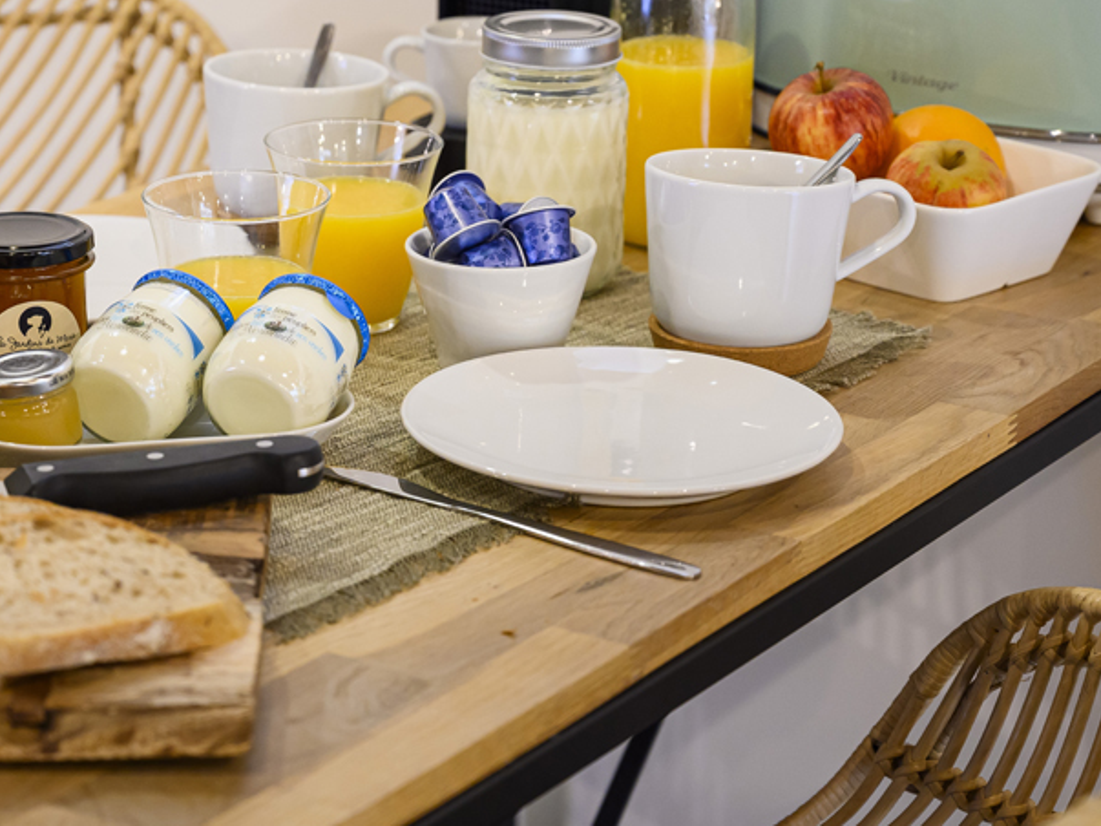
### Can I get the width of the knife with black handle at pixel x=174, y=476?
2.4 centimetres, roughly.

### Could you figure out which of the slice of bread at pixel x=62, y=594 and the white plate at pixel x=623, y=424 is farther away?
The white plate is more distant.

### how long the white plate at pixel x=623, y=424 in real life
Around 20.5 centimetres, longest side.

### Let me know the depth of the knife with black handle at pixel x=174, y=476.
Somewhere near 89.9 centimetres.

